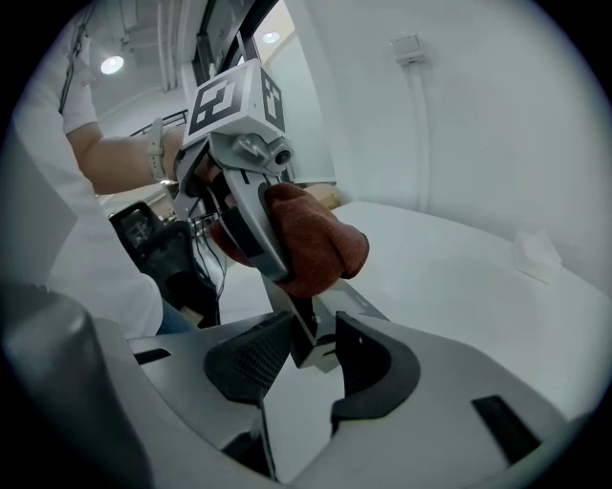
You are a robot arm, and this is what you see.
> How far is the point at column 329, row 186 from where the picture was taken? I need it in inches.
25 inches.
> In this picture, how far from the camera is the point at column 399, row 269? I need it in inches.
10 inches.
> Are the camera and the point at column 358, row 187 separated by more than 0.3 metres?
Yes.
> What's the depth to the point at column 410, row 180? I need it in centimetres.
40 centimetres.
